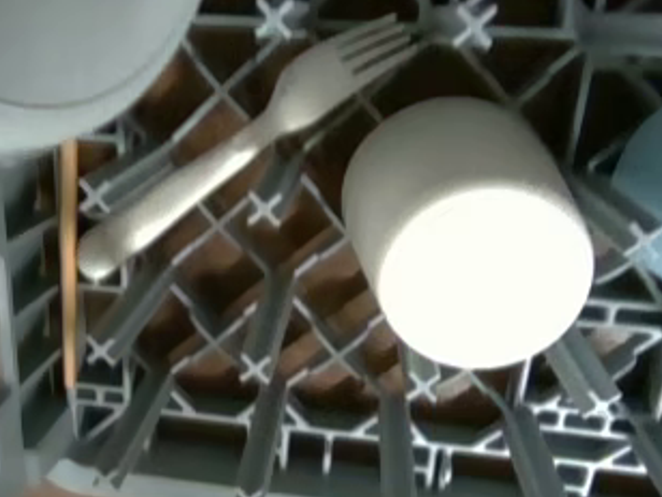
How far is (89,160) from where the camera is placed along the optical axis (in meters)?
0.29

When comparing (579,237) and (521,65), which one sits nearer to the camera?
(579,237)

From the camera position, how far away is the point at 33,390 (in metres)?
0.31

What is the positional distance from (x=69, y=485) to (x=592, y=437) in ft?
0.79

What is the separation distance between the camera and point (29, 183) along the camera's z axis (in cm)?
27.2

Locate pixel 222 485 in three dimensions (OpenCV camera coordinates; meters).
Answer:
(-0.051, 0.111, 0.319)

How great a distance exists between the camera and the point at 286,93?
0.26m

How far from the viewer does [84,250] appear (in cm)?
28.7

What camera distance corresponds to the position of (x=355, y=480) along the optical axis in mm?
328

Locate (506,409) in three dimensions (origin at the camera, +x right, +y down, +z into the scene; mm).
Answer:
(73, 69, 310)

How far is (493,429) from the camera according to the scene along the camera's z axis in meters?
0.32

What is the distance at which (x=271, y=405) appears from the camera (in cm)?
29.5

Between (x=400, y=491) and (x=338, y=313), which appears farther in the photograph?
(x=338, y=313)

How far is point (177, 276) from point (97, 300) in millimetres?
41

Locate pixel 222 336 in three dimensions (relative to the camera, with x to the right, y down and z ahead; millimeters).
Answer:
(-48, 38, 300)

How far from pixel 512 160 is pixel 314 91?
0.284 feet

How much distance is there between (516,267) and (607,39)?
94 millimetres

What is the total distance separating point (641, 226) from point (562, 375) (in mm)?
60

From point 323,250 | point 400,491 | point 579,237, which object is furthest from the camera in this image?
point 323,250

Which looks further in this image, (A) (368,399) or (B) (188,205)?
(A) (368,399)

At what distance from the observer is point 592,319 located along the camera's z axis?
11.79 inches

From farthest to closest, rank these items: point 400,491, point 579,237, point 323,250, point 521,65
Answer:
point 323,250 > point 521,65 > point 400,491 > point 579,237

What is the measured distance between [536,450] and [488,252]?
0.13 metres
